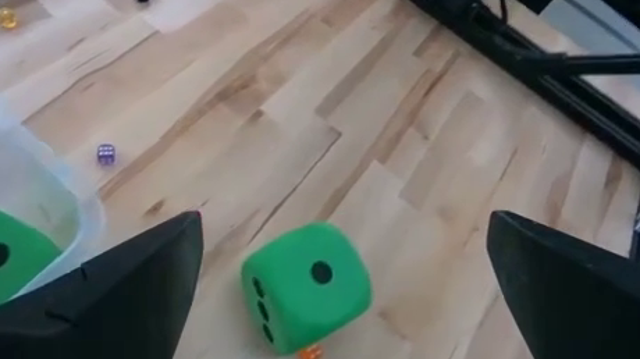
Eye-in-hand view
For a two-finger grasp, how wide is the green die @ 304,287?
0.099 m.
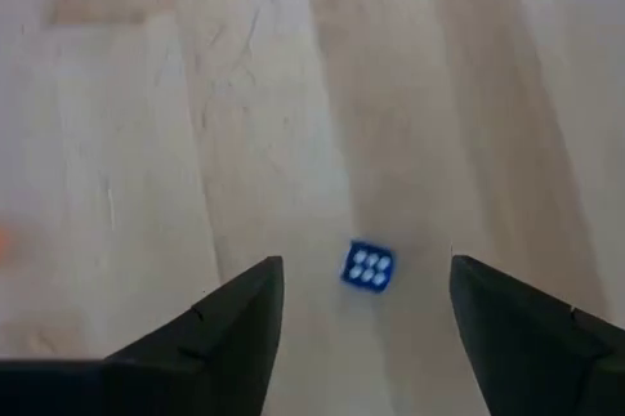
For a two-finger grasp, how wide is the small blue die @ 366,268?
0.015 m.
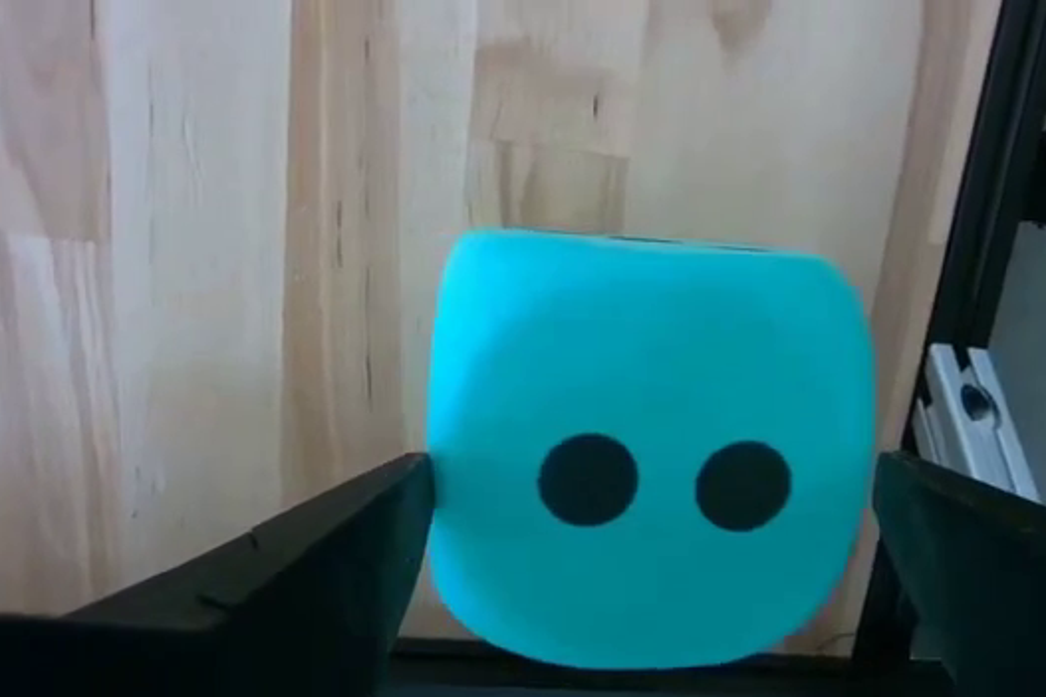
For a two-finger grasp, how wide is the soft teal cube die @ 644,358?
0.073 m.
